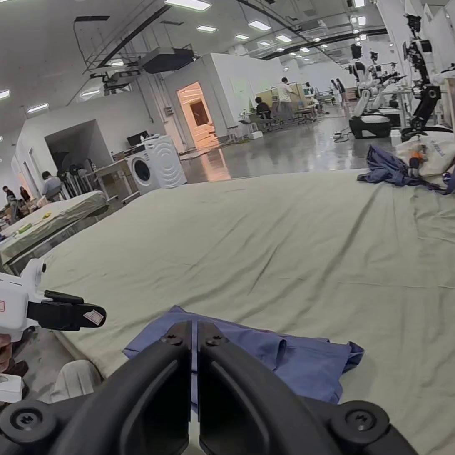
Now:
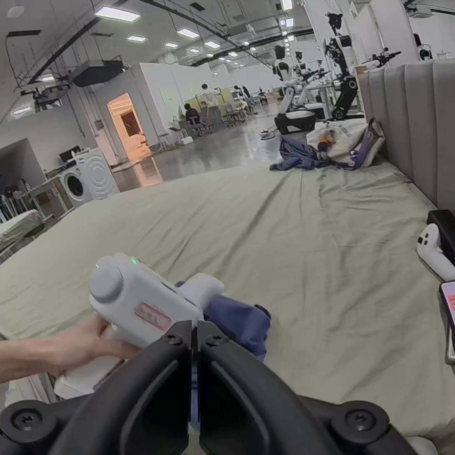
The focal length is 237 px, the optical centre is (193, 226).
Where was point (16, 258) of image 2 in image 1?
[77, 239]
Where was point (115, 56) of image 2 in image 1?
[185, 45]
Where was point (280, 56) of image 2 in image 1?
[356, 56]
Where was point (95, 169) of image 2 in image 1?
[163, 155]
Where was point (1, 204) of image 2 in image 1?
[66, 181]
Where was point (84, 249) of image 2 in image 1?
[153, 242]
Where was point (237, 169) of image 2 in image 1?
[320, 174]
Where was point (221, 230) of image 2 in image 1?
[311, 246]
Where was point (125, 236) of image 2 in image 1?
[199, 235]
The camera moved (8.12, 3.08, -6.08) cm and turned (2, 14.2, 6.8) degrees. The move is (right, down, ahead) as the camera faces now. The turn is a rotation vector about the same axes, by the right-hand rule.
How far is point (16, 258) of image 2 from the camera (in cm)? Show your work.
Match in image 1: (77, 239)
Lens distortion: too large to triangulate
Depth by eye ≈ 115.8 cm
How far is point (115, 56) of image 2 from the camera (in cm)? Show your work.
Match in image 1: (185, 45)
Lens distortion: too large to triangulate
Depth by eye ≈ 610.4 cm
